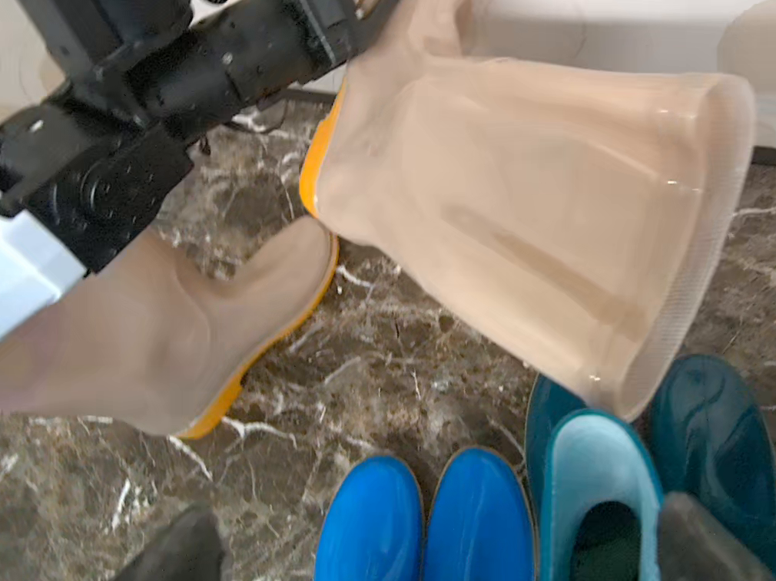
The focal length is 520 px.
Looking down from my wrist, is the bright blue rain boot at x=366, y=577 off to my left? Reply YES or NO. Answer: YES
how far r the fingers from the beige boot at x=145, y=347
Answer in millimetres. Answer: 370
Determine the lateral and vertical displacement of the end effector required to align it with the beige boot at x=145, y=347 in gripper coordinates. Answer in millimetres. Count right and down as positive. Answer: (-224, 158)
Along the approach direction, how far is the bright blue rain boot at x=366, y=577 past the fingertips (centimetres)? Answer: 16.5
